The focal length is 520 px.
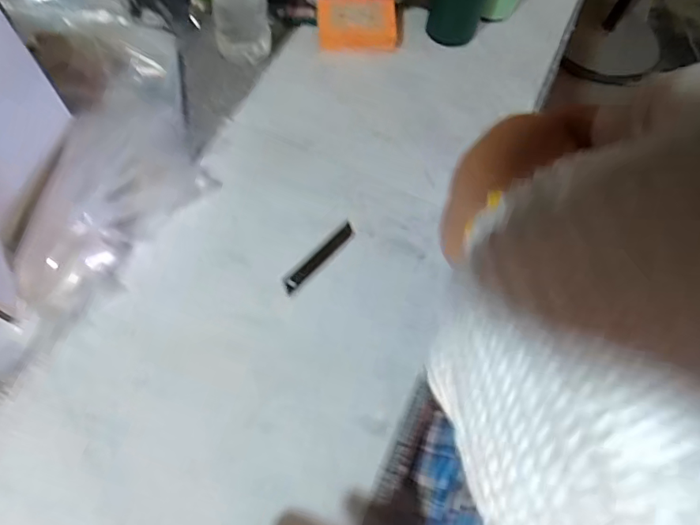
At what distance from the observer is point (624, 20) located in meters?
2.086

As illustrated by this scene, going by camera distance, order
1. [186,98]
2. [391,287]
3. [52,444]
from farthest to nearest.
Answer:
[186,98], [391,287], [52,444]

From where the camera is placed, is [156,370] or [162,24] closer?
[156,370]

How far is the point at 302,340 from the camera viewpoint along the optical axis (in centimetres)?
47.6

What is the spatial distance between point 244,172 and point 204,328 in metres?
0.183

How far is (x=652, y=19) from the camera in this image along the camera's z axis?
7.284 feet

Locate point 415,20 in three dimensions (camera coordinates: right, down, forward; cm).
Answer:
(8.5, -31.8, 68.7)

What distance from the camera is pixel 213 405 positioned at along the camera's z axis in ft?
1.462

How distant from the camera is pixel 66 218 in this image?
48.2cm

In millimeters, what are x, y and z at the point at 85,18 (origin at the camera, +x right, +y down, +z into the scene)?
(-323, -298, 627)

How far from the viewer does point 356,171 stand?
569mm

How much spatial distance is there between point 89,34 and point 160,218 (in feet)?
0.951

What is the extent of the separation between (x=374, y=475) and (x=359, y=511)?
0.032 meters

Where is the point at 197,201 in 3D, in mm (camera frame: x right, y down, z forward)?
(-157, -62, 528)

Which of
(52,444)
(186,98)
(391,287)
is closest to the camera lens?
(52,444)

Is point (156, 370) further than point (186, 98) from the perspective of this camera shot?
No

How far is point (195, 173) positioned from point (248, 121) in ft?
0.305

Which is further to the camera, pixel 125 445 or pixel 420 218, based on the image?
pixel 420 218

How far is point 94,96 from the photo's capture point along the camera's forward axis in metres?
0.576

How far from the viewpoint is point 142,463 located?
0.418 meters

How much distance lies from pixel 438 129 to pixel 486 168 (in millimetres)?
333

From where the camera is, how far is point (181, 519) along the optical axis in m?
0.405

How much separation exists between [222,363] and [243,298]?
64 mm
